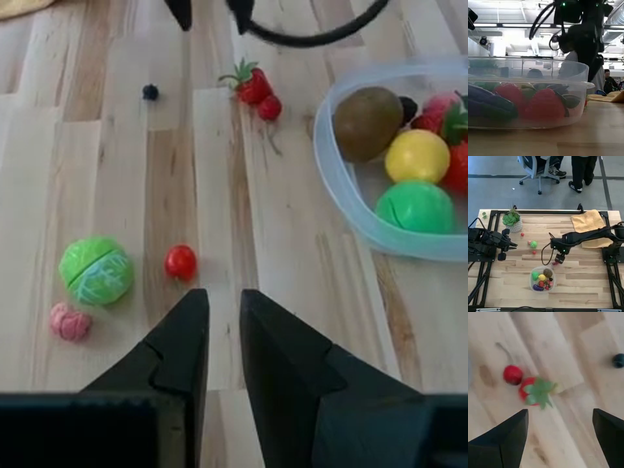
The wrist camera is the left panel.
Only counting the approach direction, the small red berry near <180, 261> is forward of the fingertip plane by 0.181 m.
Relative to where the gripper currently aims, the lemon near <420, 155> lies 0.156 m right and 0.007 m up.
Along the gripper's own axes, the pink berry near <72, 323> is offset from the fingertips by 0.093 m left, 0.097 m down and 0.153 m forward.
The forward offset of the kiwi near <368, 118> from the gripper's fingertips along the tool axis is 0.231 m.
